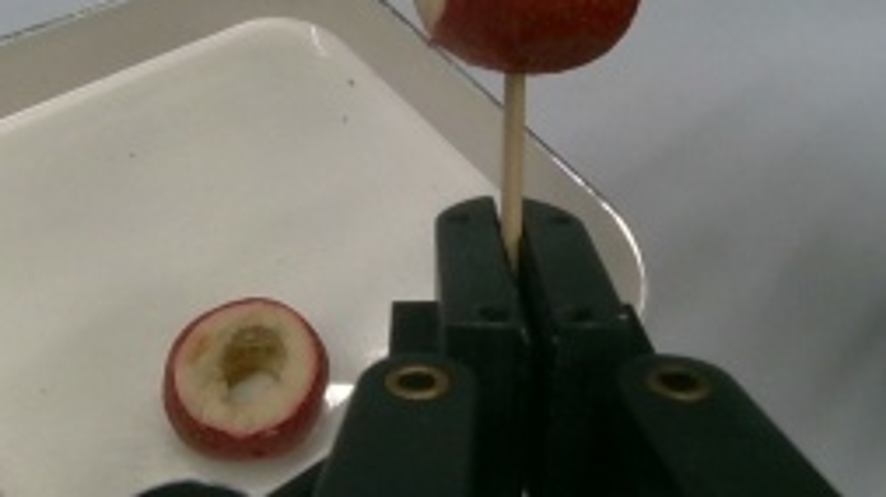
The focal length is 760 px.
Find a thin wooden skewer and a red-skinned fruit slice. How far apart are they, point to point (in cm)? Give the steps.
Thin wooden skewer: pixel (509, 239), depth ~ 9.6 cm
Red-skinned fruit slice: pixel (246, 362), depth ~ 15.3 cm
Offset in the image plane ~ 5.3 cm
Depth offset = 15.3 - 9.6 = 5.7 cm
Total distance = sqrt(offset in the image plane**2 + depth offset**2) = sqrt(5.3**2 + 5.7**2) = 7.8 cm
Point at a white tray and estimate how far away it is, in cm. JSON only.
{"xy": [208, 145], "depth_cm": 19.7}
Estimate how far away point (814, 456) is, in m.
0.184
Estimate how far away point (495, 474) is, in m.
0.078
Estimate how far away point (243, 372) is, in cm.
15.1
